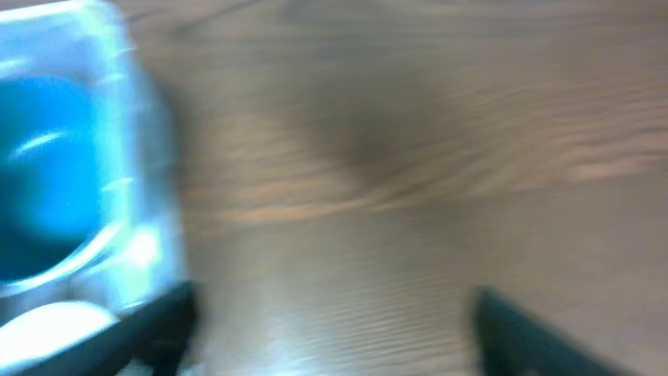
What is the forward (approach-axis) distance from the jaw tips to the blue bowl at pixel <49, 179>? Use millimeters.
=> 250 mm in the pointing direction.
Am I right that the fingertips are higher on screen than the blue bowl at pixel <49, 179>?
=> No.
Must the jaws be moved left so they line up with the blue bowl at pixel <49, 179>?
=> Yes
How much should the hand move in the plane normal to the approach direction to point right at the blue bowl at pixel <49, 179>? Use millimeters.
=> Shift 298 mm left and 68 mm down.
